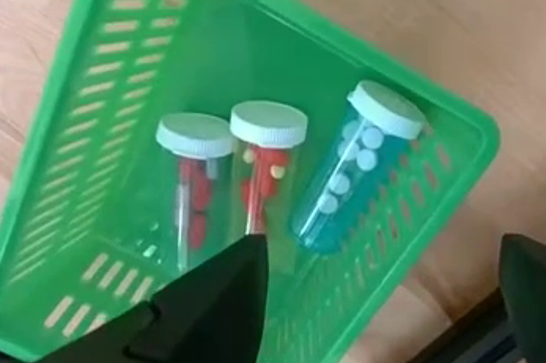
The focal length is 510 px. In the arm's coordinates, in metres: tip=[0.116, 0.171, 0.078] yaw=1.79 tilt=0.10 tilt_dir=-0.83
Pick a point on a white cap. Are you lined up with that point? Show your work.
White cap: at (381, 104)
Where the gripper would land: (393, 133)
Gap right in the picture ~ -0.004 m
Gap up in the picture ~ 0.013 m
Picture right, in the arm's axes = (cos(yaw), sin(yaw)) = (cos(1.79), sin(1.79)) = (-0.217, 0.976)
Picture up, in the arm's axes = (-sin(yaw), cos(yaw)) = (-0.976, -0.217)
Move = gap right * picture right + gap up * picture up = -0.004 * (-0.217, 0.976) + 0.013 * (-0.976, -0.217) = (-0.012, -0.007) m
Target = tip + move = (0.116, 0.171) + (-0.012, -0.007) = (0.104, 0.164) m
Length of the move = sqrt((-0.012)**2 + (-0.007)**2) = 0.014 m
Lined up (within 0.02 m)? 0.014 < 0.02, so yes
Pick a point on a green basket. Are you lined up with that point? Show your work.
Green basket: at (189, 40)
Where the gripper would land: (393, 133)
Gap right in the picture ~ -0.074 m
Gap up in the picture ~ 0.030 m
Picture right, in the arm's axes = (cos(yaw), sin(yaw)) = (cos(1.79), sin(1.79)) = (-0.217, 0.976)
Picture up, in the arm's axes = (-sin(yaw), cos(yaw)) = (-0.976, -0.217)
Move = gap right * picture right + gap up * picture up = -0.074 * (-0.217, 0.976) + 0.030 * (-0.976, -0.217) = (-0.013, -0.079) m
Target = tip + move = (0.116, 0.171) + (-0.013, -0.079) = (0.103, 0.092) m
Length of the move = sqrt((-0.013)**2 + (-0.079)**2) = 0.080 m
Lined up (within 0.02 m)? 0.080 >= 0.02, so no
